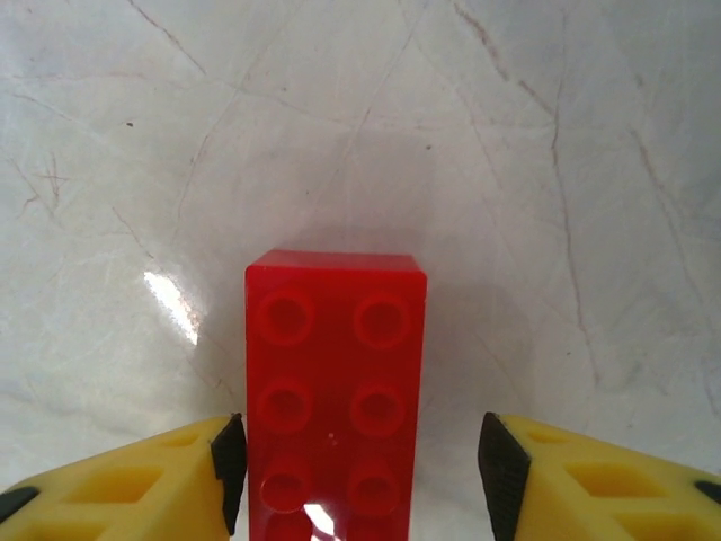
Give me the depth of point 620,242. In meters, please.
~0.093 meters
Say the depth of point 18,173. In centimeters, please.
~9.1 centimeters
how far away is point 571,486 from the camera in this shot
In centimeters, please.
~6.2 centimeters
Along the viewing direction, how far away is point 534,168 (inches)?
~3.5 inches
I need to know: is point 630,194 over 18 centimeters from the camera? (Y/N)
N
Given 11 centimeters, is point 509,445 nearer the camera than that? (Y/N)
Y
